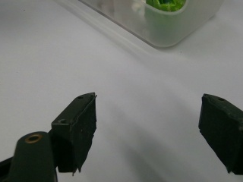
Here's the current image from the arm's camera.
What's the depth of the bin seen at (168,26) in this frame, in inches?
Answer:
It's about 6.4 in away.
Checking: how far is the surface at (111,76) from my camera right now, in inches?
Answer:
I'd say 6.9 in.
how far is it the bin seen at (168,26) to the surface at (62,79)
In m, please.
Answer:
Around 0.123 m, point to point.
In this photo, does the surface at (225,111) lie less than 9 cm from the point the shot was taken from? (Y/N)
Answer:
Y
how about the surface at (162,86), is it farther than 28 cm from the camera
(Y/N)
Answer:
N
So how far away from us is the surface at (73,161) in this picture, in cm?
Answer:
About 6.9 cm from the camera.
